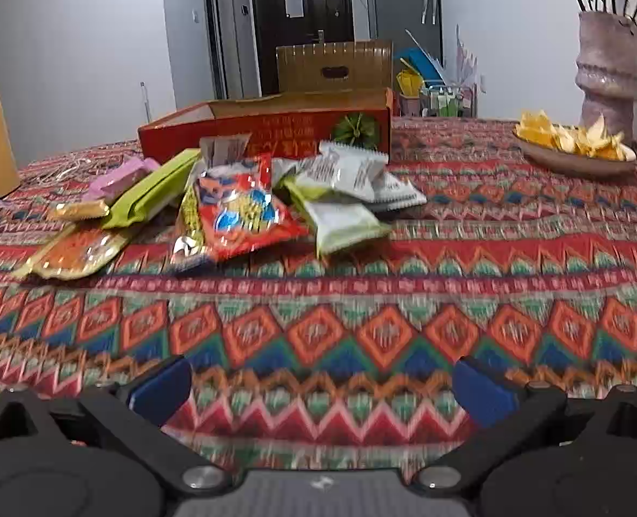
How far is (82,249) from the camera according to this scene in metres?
0.301

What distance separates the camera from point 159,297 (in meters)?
0.250

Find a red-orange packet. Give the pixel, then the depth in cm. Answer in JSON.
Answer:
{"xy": [241, 210], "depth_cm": 30.0}

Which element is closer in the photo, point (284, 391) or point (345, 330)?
point (284, 391)

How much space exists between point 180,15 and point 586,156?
3.150 meters

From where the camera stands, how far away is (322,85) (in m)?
1.248

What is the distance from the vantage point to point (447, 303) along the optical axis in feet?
0.720

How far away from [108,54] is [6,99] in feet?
4.387

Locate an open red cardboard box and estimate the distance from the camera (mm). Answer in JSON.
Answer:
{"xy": [269, 129], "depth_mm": 450}

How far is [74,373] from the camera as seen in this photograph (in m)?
0.187

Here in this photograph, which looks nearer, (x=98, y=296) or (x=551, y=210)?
(x=98, y=296)

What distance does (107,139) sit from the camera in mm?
2840

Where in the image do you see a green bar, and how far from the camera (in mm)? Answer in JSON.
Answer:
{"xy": [155, 194], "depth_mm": 345}

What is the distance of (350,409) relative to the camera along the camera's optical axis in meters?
0.162

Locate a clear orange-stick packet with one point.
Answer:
(74, 253)

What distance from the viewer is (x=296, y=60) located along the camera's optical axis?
124.1 centimetres

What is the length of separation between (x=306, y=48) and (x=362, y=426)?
1.336m

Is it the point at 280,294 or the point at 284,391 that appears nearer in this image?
the point at 284,391

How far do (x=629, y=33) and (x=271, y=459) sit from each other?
0.734 metres

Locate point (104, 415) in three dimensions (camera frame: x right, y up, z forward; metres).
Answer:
(-0.044, -0.032, 0.070)

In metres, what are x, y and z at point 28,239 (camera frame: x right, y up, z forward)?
(-0.325, 0.023, 0.366)
